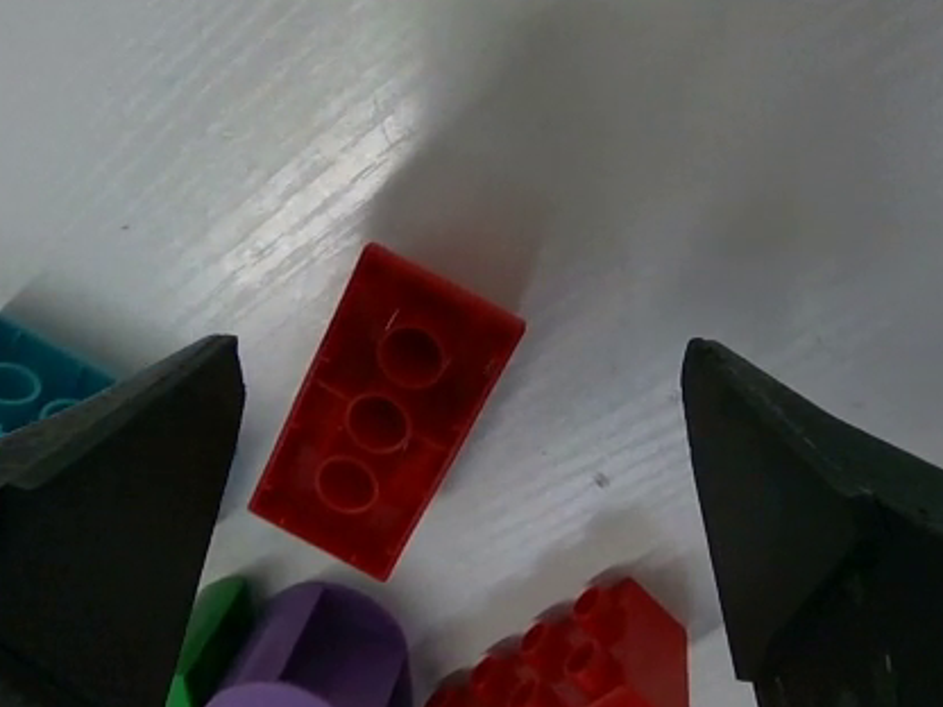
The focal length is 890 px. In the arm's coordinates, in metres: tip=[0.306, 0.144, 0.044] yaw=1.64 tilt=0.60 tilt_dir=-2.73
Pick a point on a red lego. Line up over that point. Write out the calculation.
Red lego: at (415, 347)
Where the gripper would land: (474, 339)
Gap right in the image ≈ -0.010 m
Gap up in the image ≈ -0.002 m
Image right, in the arm's axes = (cos(yaw), sin(yaw)) = (cos(1.64), sin(1.64)) = (-0.069, 0.998)
Image up, in the arm's axes = (-sin(yaw), cos(yaw)) = (-0.998, -0.069)
Move = gap right × image right + gap up × image up = -0.010 × (-0.069, 0.998) + (-0.002) × (-0.998, -0.069) = (0.003, -0.010) m
Goal = tip + move = (0.306, 0.144) + (0.003, -0.010) = (0.309, 0.134) m
Distance to move = √(0.003² + (-0.010)²) = 0.010 m
Already lined up (within 0.02 m)? 0.010 < 0.02, so yes
